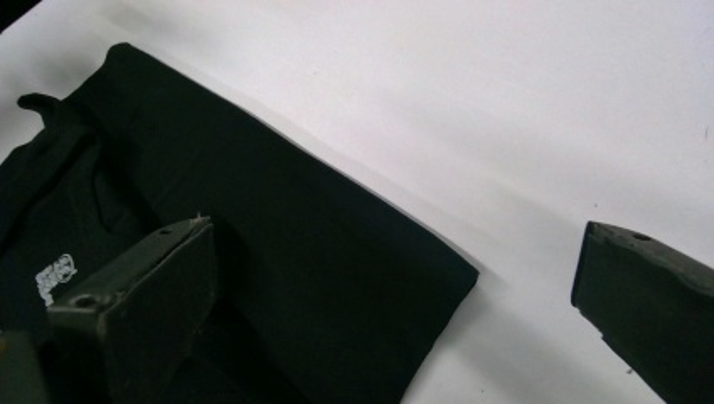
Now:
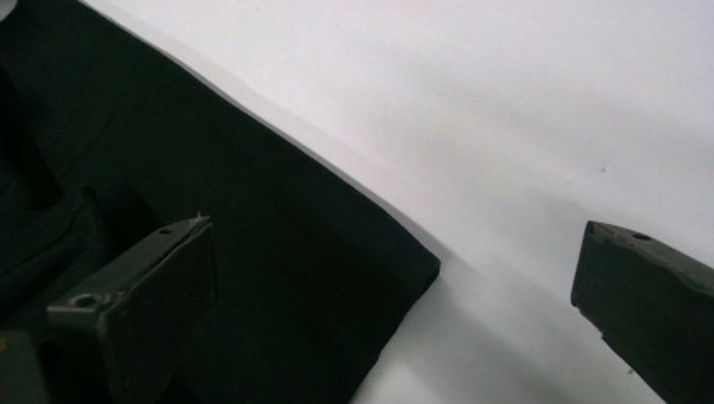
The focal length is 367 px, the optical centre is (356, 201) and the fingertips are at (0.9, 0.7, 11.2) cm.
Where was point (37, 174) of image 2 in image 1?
[138, 204]
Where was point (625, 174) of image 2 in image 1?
[612, 208]
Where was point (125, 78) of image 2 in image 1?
[208, 127]
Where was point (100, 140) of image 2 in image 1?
[189, 177]
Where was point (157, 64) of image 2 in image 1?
[235, 116]
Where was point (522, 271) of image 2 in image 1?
[540, 281]
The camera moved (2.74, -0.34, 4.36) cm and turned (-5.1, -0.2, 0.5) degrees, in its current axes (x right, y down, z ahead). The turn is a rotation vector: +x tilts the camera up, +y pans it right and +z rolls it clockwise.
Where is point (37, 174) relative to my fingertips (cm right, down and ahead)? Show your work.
Same point in image 1: (138, 204)
Lens distortion: small
Corrected for the turn = (138, 204) rotated by (5.1, 0.2, -0.5) degrees = (139, 173)
Parallax in x = 139 − 37 = 102 px
Pixels from centre = 139 − 356 = -217 px
Depth = (focal length × move right − pixels from centre × move ahead) / parallax = (367 × 2.74 − (-217) × 4.36) / 102 = (1005.58 − (-946.12)) / 102 = 1951.7 / 102 = 19.1 cm
Right of the camera = (x − centre x) × depth / focal length = (37 − 356) × 19.1 / 367 = -16.6 cm
Down from the camera = (y − centre y) × depth / focal length = (174 − 201) × 19.1 / 367 = -1.4 cm
Offset = (right, down, depth) − fingertips = (-16.6, -1.4, 19.1) − (0.9, 0.7, 11.2) = (-17.5, -2.1, 7.9) cm
Between the fingers? no
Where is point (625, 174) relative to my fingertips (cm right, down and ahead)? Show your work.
Same point in image 1: (612, 208)
Lens distortion: small, but the parallax is too slight for a reliable depth
Depth by eye ≈ 12.1 cm
Right of the camera = (x − centre x) × depth / focal length = (625 − 356) × 12.1 / 367 = 8.9 cm
Down from the camera = (y − centre y) × depth / focal length = (174 − 201) × 12.1 / 367 = -0.9 cm
Offset = (right, down, depth) − fingertips = (8.9, -0.9, 12.1) − (0.9, 0.7, 11.2) = (8.0, -1.6, 0.9) cm
Between the fingers? no
